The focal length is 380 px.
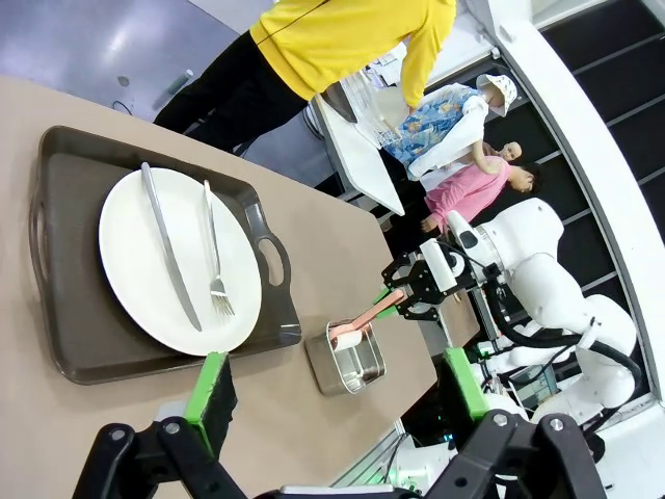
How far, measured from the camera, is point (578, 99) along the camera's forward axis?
295.2 centimetres

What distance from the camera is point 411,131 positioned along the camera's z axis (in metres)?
2.063

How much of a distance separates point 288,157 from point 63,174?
259.9cm

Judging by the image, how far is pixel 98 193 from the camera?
38.6 centimetres

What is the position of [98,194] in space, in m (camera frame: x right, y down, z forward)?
(-0.276, -0.072, 0.385)

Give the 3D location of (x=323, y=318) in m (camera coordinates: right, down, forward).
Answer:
(-0.015, 0.122, 0.718)

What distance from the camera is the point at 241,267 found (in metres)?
0.543

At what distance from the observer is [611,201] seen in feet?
9.370

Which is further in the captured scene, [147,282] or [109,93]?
[109,93]

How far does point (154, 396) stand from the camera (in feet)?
1.155

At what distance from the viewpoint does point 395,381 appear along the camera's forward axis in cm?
86.4

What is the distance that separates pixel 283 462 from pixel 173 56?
2341 mm

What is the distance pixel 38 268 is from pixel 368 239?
92.5cm

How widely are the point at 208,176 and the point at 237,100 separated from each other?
753 millimetres

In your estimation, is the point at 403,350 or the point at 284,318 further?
the point at 403,350

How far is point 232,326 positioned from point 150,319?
0.414 feet

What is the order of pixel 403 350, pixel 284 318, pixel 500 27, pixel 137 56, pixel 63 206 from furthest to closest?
pixel 500 27, pixel 137 56, pixel 403 350, pixel 284 318, pixel 63 206

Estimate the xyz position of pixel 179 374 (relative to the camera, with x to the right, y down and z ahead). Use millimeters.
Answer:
(-174, 137, 395)

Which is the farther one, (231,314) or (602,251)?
(602,251)

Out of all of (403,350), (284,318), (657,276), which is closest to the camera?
(284,318)

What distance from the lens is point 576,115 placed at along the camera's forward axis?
297.6cm

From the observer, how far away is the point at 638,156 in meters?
2.692

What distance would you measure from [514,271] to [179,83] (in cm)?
193.7
